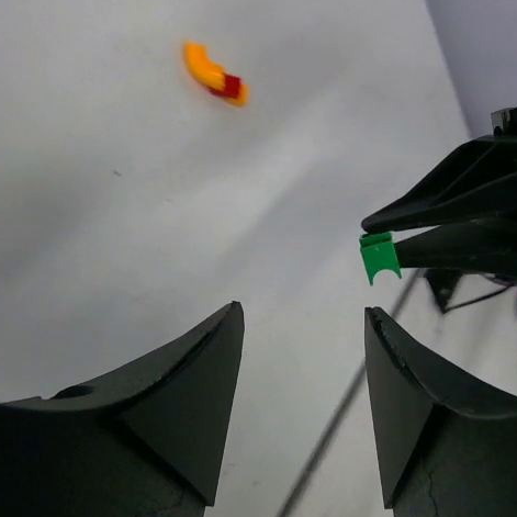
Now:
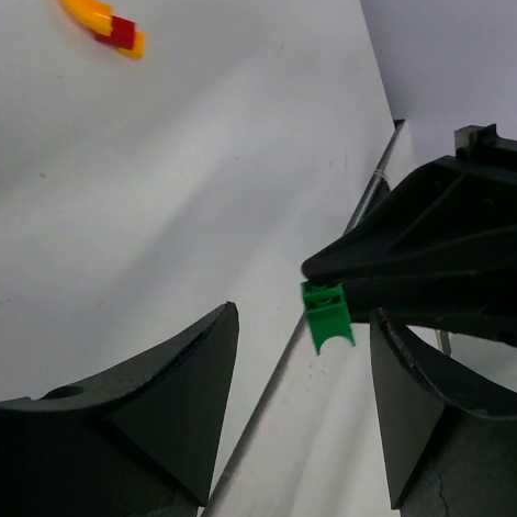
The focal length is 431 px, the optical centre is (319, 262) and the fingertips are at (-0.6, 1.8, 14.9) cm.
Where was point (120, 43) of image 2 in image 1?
[229, 94]
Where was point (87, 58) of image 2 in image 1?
[204, 108]
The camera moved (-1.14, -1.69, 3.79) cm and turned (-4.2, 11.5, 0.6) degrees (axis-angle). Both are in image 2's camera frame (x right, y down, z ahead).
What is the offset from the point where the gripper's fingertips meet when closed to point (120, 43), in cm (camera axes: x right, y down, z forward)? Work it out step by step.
In image 1: (229, 94)
Lens distortion: small
Without the rotation = (229, 94) rotated by (4.2, -11.5, -0.6) degrees = (126, 45)
Parallax in x = 126 - 120 = 6 px, too small to triangulate
Estimated depth ≈ 28.7 cm
Right of the camera ≈ -13.4 cm
Down from the camera ≈ -14.8 cm
From the fingertips = (right, down, depth) - fingertips = (-13.4, -14.8, 28.7) - (-0.6, 1.8, 14.9) = (-12.8, -16.6, 13.8) cm
Between the fingers? no
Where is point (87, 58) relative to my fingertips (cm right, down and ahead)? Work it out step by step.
In image 1: (204, 108)
Lens distortion: small, but the parallax is too slight for a reliable depth
Estimated depth ≈ 27.9 cm
Right of the camera ≈ -15.2 cm
Down from the camera ≈ -13.4 cm
From the fingertips = (right, down, depth) - fingertips = (-15.2, -13.4, 27.9) - (-0.6, 1.8, 14.9) = (-14.6, -15.2, 13.0) cm
Between the fingers? no
